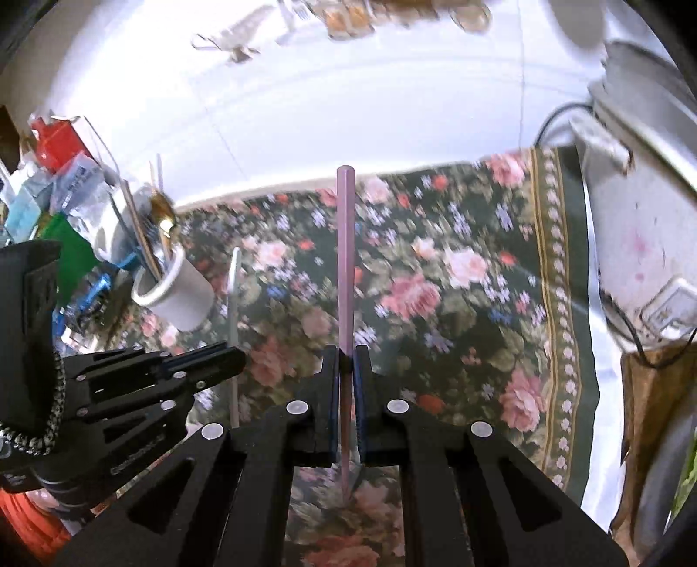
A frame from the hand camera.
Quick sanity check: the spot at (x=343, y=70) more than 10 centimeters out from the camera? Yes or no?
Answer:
yes
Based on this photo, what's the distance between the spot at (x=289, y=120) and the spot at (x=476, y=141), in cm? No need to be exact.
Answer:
Around 26 centimeters, point to point.
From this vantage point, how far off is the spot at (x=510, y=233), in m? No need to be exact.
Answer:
About 0.25 meters from the camera.
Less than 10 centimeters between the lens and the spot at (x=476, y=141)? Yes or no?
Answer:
no
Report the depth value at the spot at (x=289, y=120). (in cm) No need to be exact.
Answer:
Somewhere near 32 centimeters.
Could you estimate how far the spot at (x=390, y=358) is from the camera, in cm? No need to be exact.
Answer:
About 24 centimeters.
